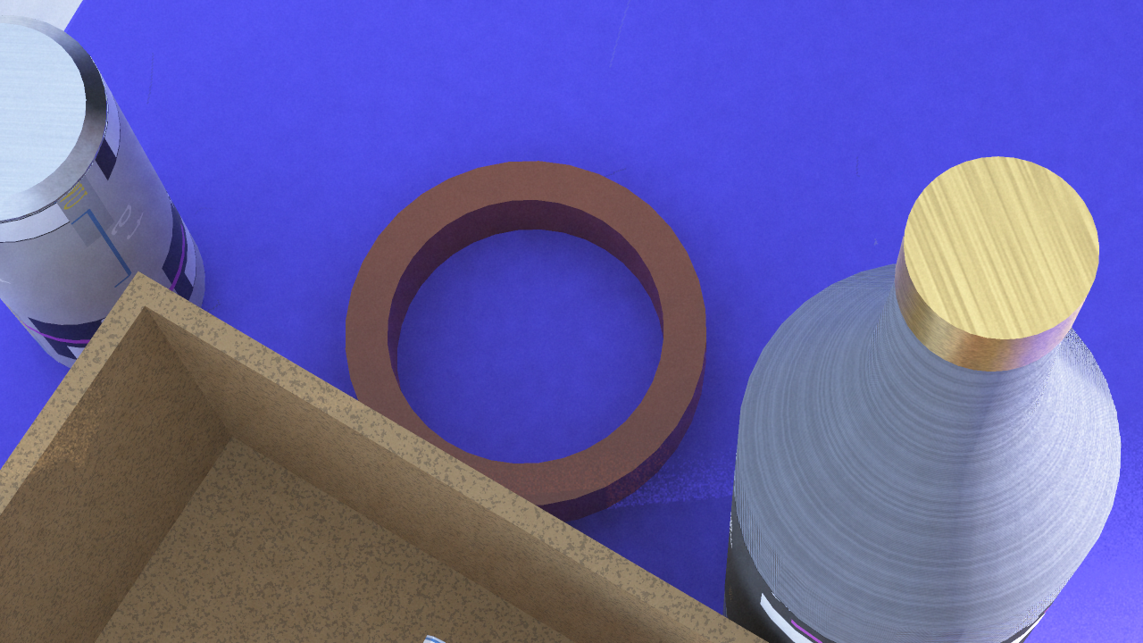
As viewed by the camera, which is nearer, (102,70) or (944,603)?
(944,603)

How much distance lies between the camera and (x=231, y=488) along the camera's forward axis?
2.219 ft

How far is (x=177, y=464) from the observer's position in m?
0.650

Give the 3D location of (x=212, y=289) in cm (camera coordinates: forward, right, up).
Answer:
(69.8, -10.3, 0.9)

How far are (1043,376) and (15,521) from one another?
26.6cm

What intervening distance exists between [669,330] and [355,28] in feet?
0.461

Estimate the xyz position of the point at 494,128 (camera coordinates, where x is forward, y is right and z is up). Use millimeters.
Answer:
(710, -23, 57)

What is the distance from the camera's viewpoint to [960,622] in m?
0.470

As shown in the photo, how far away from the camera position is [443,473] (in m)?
0.554

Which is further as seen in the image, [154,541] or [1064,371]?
[154,541]

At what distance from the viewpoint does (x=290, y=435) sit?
0.619m

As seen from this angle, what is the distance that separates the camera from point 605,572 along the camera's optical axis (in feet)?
1.790

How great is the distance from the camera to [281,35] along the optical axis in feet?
2.369

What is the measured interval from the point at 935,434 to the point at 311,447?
23.5 cm

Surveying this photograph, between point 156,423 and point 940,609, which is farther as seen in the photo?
point 156,423

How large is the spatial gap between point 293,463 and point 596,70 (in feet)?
0.492

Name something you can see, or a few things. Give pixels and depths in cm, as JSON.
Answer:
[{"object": "bottle", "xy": [930, 430], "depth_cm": 42.2}]

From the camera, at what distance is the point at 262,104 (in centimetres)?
71.5
